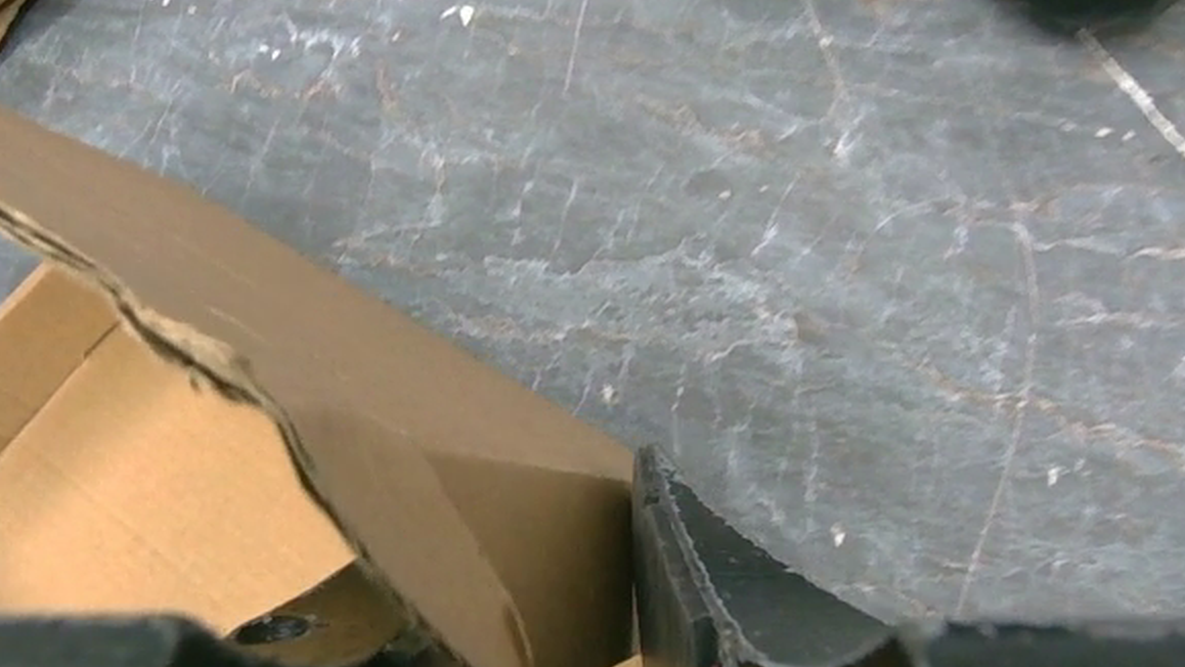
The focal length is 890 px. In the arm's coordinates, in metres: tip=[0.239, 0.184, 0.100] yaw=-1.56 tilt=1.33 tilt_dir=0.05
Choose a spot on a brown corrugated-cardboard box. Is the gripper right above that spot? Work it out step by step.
Brown corrugated-cardboard box: pixel (201, 434)
Going straight down, the gripper lands at: (621, 573)
Offset right in the picture: about -0.123 m
Offset up in the picture: about 0.042 m
Picture right, in the arm's axes = (cos(yaw), sin(yaw)) = (cos(-1.56), sin(-1.56)) = (0.011, -1.000)
Picture up, in the arm's axes = (-sin(yaw), cos(yaw)) = (1.000, 0.011)
Move = offset right * picture right + offset up * picture up = -0.123 * (0.011, -1.000) + 0.042 * (1.000, 0.011) = (0.041, 0.123) m
Goal = tip + move = (0.239, 0.184) + (0.041, 0.123) = (0.280, 0.307) m
Distance to move = sqrt(0.041^2 + 0.123^2) = 0.130 m
Lined up (within 0.02 m)? 0.130 >= 0.02, so no
